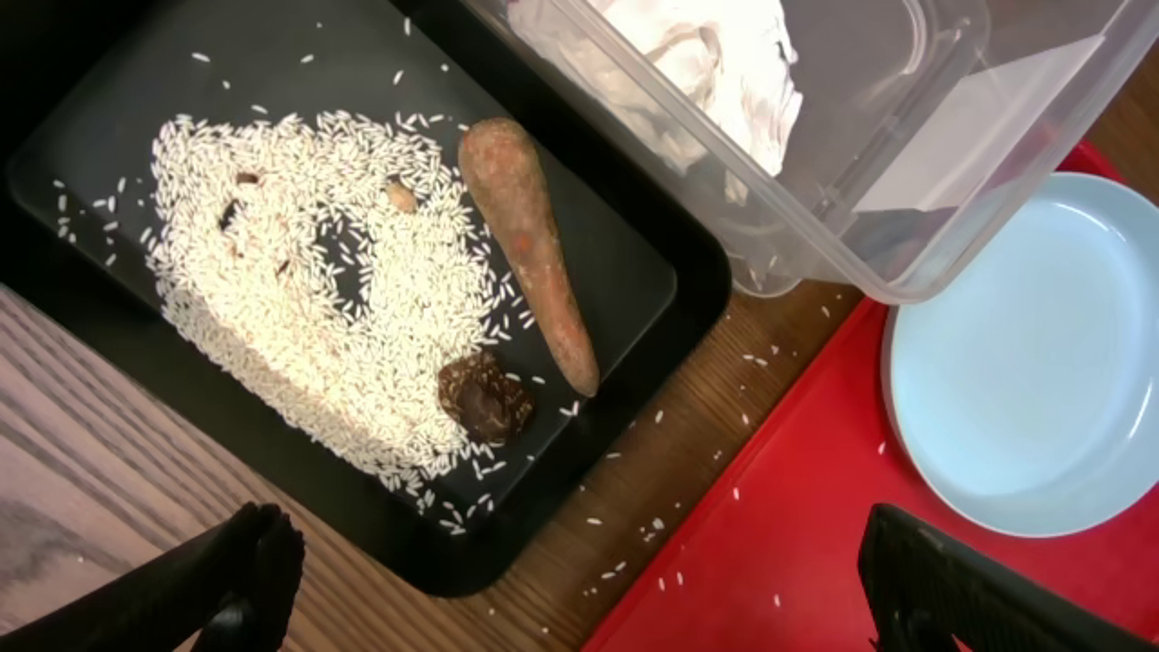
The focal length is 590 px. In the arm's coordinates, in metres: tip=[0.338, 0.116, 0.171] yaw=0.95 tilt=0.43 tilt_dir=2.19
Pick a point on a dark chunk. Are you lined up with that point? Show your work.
Dark chunk: at (484, 399)
Going straight down, the gripper lands at: (521, 384)
Gap right in the image ≈ -0.017 m
Gap up in the image ≈ -0.004 m
Image right, in the arm's axes = (cos(yaw), sin(yaw)) = (cos(0.95), sin(0.95)) = (0.582, 0.813)
Image up, in the arm's axes = (-sin(yaw), cos(yaw)) = (-0.813, 0.582)
Move = gap right × image right + gap up × image up = -0.017 × (0.582, 0.813) + (-0.004) × (-0.813, 0.582) = (-0.007, -0.016) m
Goal = tip + move = (0.338, 0.116) + (-0.007, -0.016) = (0.331, 0.100) m
Length of the move = √((-0.007)² + (-0.016)²) = 0.017 m
Lined up (within 0.02 m)? 0.017 < 0.02, so yes
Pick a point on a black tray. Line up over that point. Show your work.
Black tray: at (645, 259)
Going straight down, the gripper lands at: (521, 384)
Gap right in the image ≈ 0.058 m
Gap up in the image ≈ 0.057 m
Image right, in the arm's axes = (cos(yaw), sin(yaw)) = (cos(0.95), sin(0.95)) = (0.582, 0.813)
Image up, in the arm's axes = (-sin(yaw), cos(yaw)) = (-0.813, 0.582)
Move = gap right × image right + gap up × image up = 0.058 × (0.582, 0.813) + 0.057 × (-0.813, 0.582) = (-0.013, 0.080) m
Goal = tip + move = (0.338, 0.116) + (-0.013, 0.080) = (0.325, 0.196) m
Length of the move = √((-0.013)² + 0.080²) = 0.081 m
Lined up to begin with (within 0.02 m)? 0.081 ≥ 0.02, so no
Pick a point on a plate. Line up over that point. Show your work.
Plate: at (1020, 361)
Going straight down, the gripper lands at: (521, 384)
Gap right in the image ≈ 0.264 m
Gap up in the image ≈ 0.007 m
Image right, in the arm's axes = (cos(yaw), sin(yaw)) = (cos(0.95), sin(0.95)) = (0.582, 0.813)
Image up, in the arm's axes = (-sin(yaw), cos(yaw)) = (-0.813, 0.582)
Move = gap right × image right + gap up × image up = 0.264 × (0.582, 0.813) + 0.007 × (-0.813, 0.582) = (0.148, 0.219) m
Goal = tip + move = (0.338, 0.116) + (0.148, 0.219) = (0.486, 0.335) m
Length of the move = √(0.148² + 0.219²) = 0.264 m
Lined up to begin with (within 0.02 m)? 0.264 ≥ 0.02, so no
